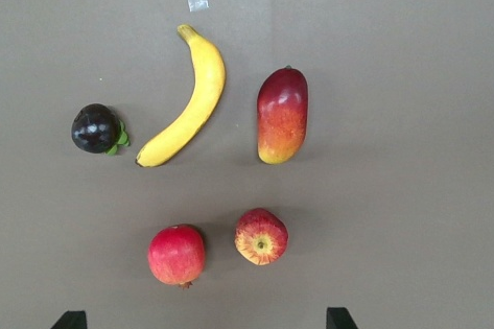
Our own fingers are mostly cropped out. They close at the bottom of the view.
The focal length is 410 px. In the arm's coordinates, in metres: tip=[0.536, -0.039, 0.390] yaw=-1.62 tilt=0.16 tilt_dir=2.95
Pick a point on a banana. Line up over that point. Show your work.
Banana: at (174, 137)
Spot straight below the gripper: (234, 139)
Error right in the image ≈ -0.073 m
Error up in the image ≈ 0.011 m
Image right, in the arm's axes = (cos(yaw), sin(yaw)) = (cos(-1.62), sin(-1.62)) = (-0.049, -0.999)
Image up, in the arm's axes = (-sin(yaw), cos(yaw)) = (0.999, -0.049)
Move = error right × image right + error up × image up = -0.073 × (-0.049, -0.999) + 0.011 × (0.999, -0.049) = (0.015, 0.072) m
New position = tip + move = (0.536, -0.039) + (0.015, 0.072) = (0.551, 0.033) m
Distance to move = √(0.015² + 0.072²) = 0.074 m
Lined up before moving (within 0.02 m)? 0.074 ≥ 0.02, so no
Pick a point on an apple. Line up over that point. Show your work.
Apple: at (260, 234)
Spot straight below the gripper: (234, 139)
Error right in the image ≈ 0.033 m
Error up in the image ≈ -0.110 m
Image right, in the arm's axes = (cos(yaw), sin(yaw)) = (cos(-1.62), sin(-1.62)) = (-0.049, -0.999)
Image up, in the arm's axes = (-sin(yaw), cos(yaw)) = (0.999, -0.049)
Move = error right × image right + error up × image up = 0.033 × (-0.049, -0.999) + (-0.110) × (0.999, -0.049) = (-0.112, -0.028) m
New position = tip + move = (0.536, -0.039) + (-0.112, -0.028) = (0.424, -0.067) m
Distance to move = √((-0.112)² + (-0.028)²) = 0.115 m
Lined up before moving (within 0.02 m)? 0.115 ≥ 0.02, so no
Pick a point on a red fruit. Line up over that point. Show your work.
Red fruit: at (177, 247)
Spot straight below the gripper: (234, 139)
Error right in the image ≈ -0.075 m
Error up in the image ≈ -0.129 m
Image right, in the arm's axes = (cos(yaw), sin(yaw)) = (cos(-1.62), sin(-1.62)) = (-0.049, -0.999)
Image up, in the arm's axes = (-sin(yaw), cos(yaw)) = (0.999, -0.049)
Move = error right × image right + error up × image up = -0.075 × (-0.049, -0.999) + (-0.129) × (0.999, -0.049) = (-0.125, 0.081) m
New position = tip + move = (0.536, -0.039) + (-0.125, 0.081) = (0.411, 0.042) m
Distance to move = √((-0.125)² + 0.081²) = 0.149 m
Lined up before moving (within 0.02 m)? 0.149 ≥ 0.02, so no
